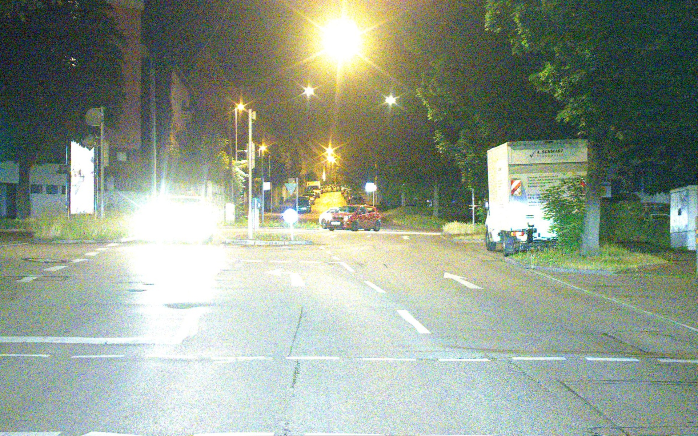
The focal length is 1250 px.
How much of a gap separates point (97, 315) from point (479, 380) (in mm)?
6870

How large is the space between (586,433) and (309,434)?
1841mm

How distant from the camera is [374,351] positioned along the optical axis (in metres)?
12.7

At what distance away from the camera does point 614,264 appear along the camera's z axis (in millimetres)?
25834

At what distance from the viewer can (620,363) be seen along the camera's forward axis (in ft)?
38.9

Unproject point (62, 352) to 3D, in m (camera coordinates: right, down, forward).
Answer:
(-2.82, 1.37, 12.36)

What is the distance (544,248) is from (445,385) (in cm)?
2412

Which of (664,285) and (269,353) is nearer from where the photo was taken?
(269,353)

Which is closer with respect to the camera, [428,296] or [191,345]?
[191,345]

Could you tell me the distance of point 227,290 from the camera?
20411 millimetres

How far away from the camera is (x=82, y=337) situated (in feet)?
44.8

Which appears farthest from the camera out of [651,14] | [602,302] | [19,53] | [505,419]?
[19,53]

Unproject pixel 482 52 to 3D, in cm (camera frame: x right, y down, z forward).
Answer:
(474, -562, 4357)

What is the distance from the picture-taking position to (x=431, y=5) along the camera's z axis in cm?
4534

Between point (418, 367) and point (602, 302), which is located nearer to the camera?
point (418, 367)

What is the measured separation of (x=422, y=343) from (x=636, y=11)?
47.9ft

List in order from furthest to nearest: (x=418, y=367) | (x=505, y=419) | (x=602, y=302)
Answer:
(x=602, y=302), (x=418, y=367), (x=505, y=419)

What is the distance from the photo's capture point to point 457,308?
17.9 meters

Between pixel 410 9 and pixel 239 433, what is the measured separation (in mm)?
39210

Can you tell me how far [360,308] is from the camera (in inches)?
691

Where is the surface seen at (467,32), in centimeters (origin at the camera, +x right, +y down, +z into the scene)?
(423, -629, 4366)

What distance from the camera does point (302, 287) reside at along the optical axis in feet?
69.7

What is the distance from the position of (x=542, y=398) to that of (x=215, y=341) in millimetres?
4681
